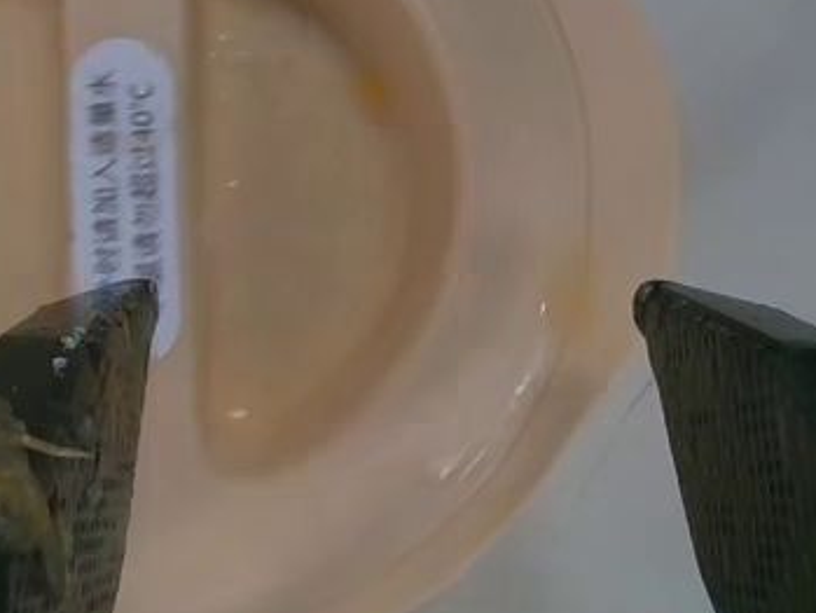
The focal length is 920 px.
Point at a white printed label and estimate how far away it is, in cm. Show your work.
Position in the image: (125, 108)
Edge pixels: (73, 199), (176, 196)
Size in pixels = sqrt((176 - 73)^2 + (199 - 196)^2) = 103 px
True size: about 1.2 cm
Distance from the camera = focal length * true size / size in pixels = 920 * 1.2 / 103 = 10.7 cm
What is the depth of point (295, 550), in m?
0.108
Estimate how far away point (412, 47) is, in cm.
12.0
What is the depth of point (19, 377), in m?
0.072
